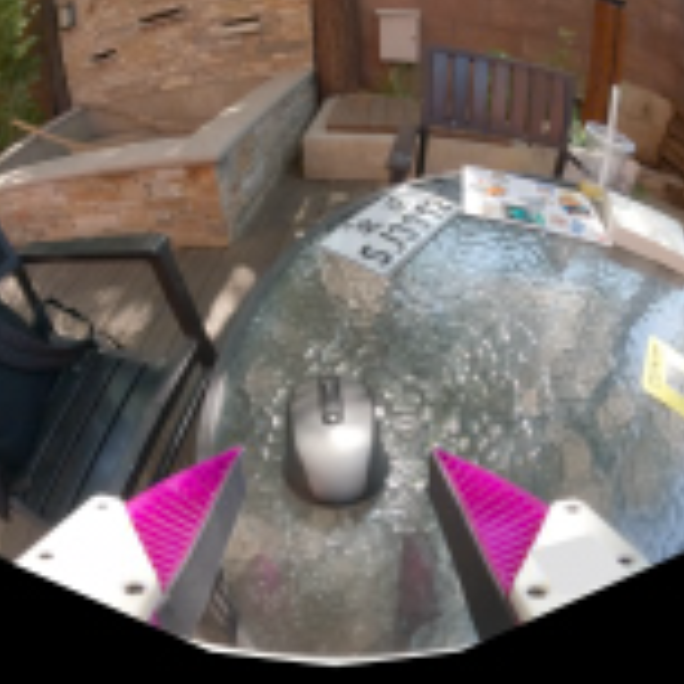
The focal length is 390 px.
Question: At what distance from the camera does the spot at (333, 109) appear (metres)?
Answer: 2.209 metres

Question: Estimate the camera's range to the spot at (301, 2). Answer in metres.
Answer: 2.060 metres

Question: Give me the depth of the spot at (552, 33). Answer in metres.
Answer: 2.061 metres

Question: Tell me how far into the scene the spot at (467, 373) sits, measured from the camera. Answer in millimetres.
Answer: 293 millimetres

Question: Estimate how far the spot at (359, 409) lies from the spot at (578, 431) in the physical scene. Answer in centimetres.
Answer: 17.1 centimetres

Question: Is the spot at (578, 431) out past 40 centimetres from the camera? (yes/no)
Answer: no

